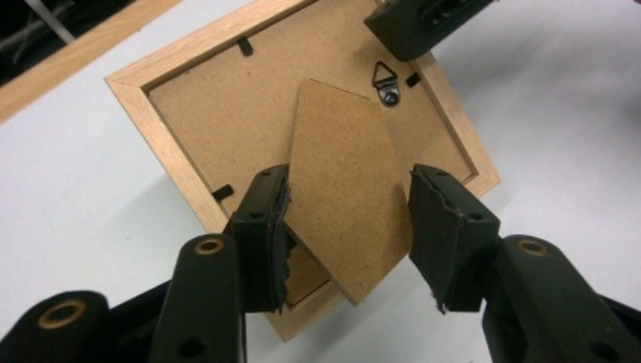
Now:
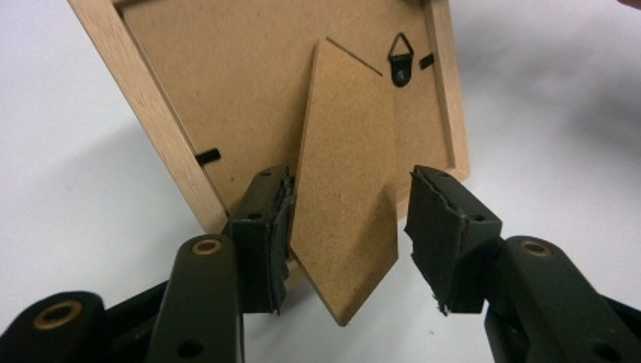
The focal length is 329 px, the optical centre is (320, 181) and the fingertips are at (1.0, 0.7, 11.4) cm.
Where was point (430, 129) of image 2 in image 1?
[437, 141]
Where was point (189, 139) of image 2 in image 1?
[206, 180]
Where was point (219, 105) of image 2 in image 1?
[227, 148]
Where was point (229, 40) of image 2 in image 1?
[228, 97]
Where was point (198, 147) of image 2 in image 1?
[214, 185]
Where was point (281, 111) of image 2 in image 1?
[281, 145]
